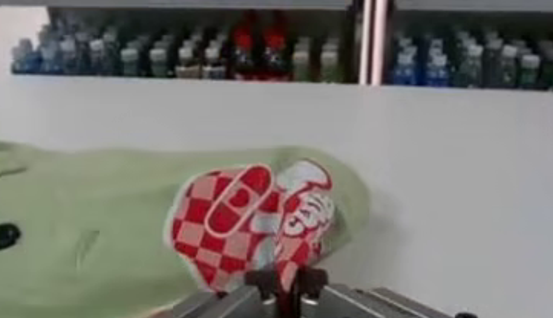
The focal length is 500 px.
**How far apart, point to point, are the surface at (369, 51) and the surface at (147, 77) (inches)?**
22.8 in

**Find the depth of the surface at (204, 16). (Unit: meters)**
1.414 m

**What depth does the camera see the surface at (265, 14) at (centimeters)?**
136.9 cm

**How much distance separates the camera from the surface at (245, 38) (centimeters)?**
125.7 cm

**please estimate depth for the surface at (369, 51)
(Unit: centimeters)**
109.6 cm

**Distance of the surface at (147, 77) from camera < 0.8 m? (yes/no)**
No

